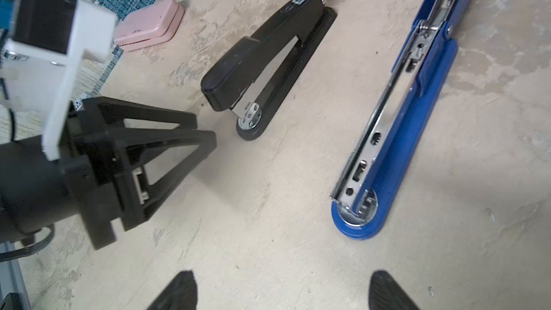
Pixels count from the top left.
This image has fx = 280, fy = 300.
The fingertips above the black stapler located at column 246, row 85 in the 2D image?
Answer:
No.
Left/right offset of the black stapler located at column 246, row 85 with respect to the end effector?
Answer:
Left: 2.8 cm.
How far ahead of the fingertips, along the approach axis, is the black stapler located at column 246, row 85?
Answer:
17.5 cm.
